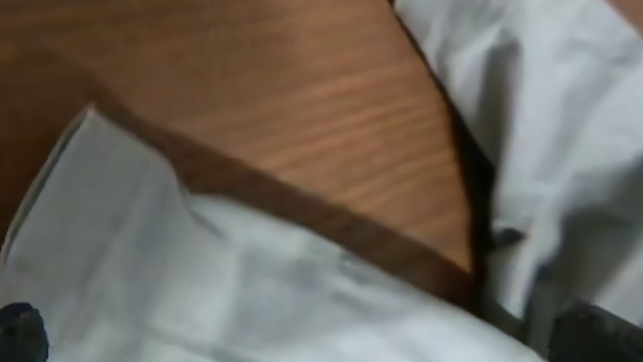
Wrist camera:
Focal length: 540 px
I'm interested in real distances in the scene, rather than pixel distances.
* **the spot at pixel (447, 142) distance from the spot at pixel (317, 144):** 0.065m.
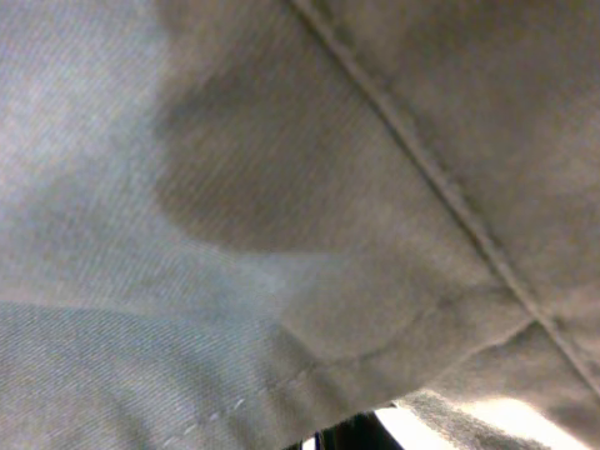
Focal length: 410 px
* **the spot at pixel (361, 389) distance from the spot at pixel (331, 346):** 0.010m.
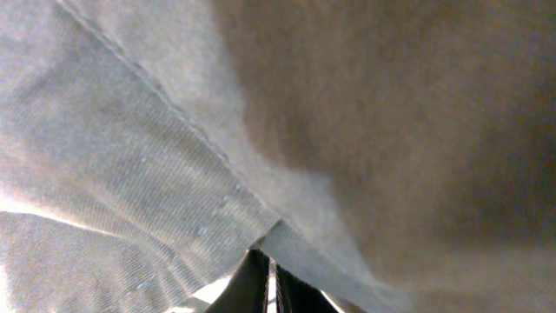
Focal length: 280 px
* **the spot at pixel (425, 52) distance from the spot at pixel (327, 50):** 0.023m.
